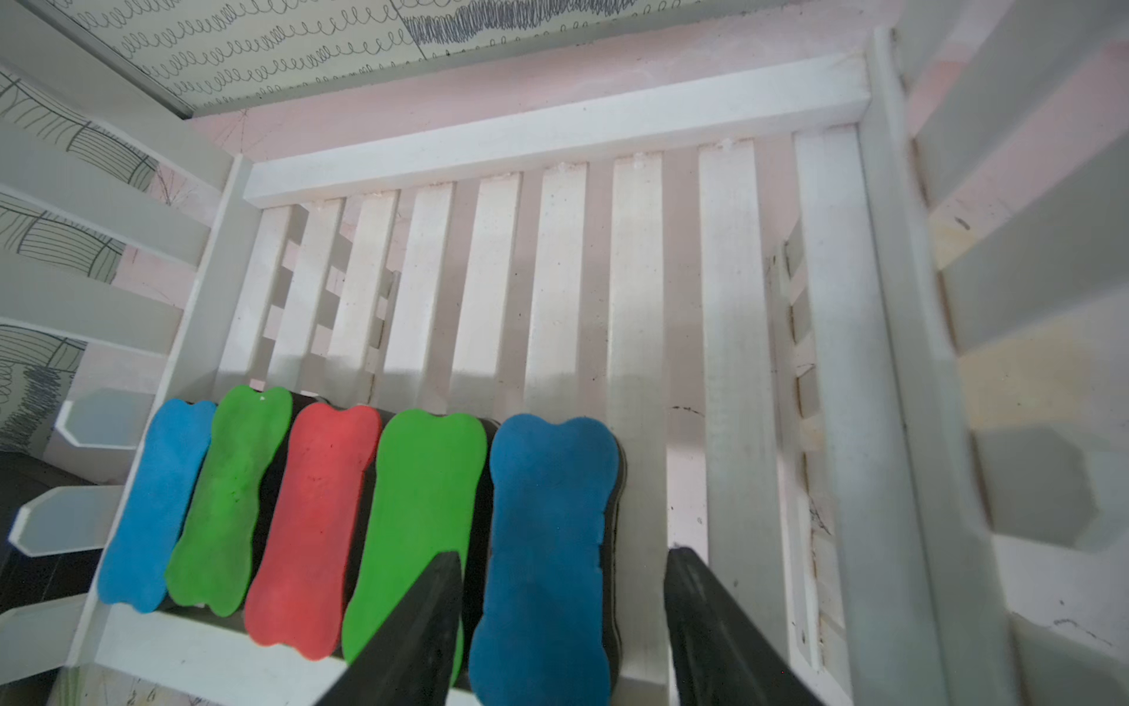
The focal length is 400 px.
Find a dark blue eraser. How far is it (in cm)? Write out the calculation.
Pixel: (551, 489)
Edge pixels: (488, 559), (613, 565)
Span in pixels = sqrt((613 - 488)**2 + (565 - 559)**2) = 125 px
Physical span ~ 3.4 cm
Depth = focal length * physical span / span in pixels = 400 * 3.4 / 125 = 10.9 cm
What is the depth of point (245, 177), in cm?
20.1
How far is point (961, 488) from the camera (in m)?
0.090
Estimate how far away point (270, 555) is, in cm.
12.8
